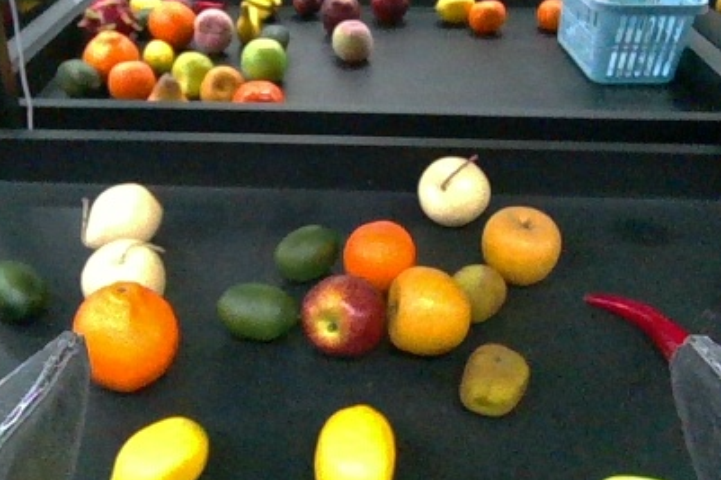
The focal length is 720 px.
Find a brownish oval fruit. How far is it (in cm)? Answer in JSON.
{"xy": [491, 376], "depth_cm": 63.5}
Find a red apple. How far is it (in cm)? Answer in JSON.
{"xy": [342, 313], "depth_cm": 67.7}
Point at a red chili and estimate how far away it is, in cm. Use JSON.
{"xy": [637, 320], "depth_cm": 74.4}
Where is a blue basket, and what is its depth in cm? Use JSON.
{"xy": [630, 18], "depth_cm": 129.7}
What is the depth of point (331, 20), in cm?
161.5
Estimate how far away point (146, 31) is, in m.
1.59
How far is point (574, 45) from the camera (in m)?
1.45
